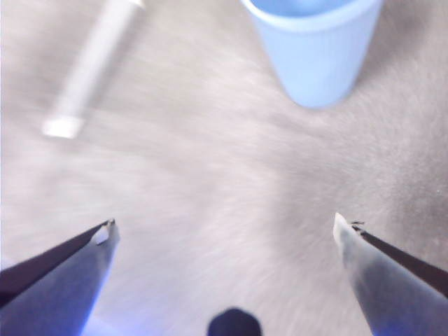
the blue cup distance from fingertips - 10.8 cm
